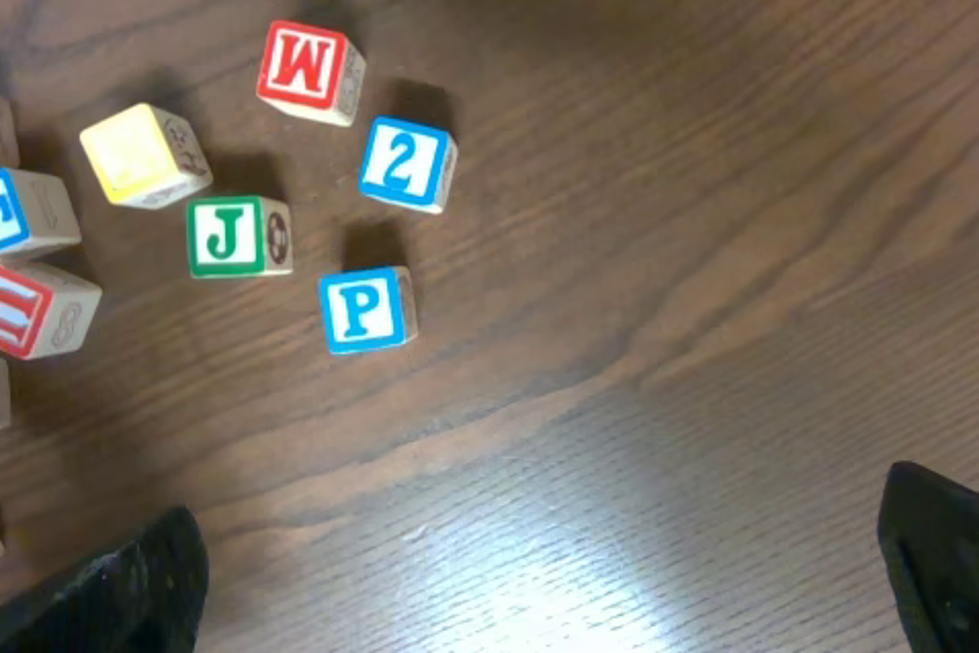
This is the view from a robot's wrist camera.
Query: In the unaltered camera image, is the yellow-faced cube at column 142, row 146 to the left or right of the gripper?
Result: left
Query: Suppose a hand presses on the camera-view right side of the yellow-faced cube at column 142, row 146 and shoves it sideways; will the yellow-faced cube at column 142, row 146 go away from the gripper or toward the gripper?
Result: away from the gripper
